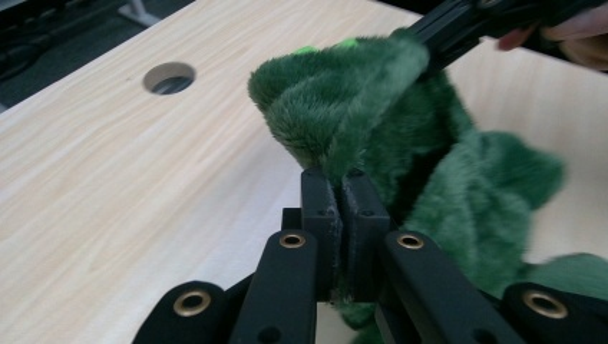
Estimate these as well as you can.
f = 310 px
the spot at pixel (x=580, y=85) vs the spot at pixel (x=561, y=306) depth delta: 0.251 meters
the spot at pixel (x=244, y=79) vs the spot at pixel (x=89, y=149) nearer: the spot at pixel (x=89, y=149)
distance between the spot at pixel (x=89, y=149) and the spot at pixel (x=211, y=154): 0.099 meters
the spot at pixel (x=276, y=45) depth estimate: 0.335 meters
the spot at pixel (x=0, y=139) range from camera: 0.252 meters
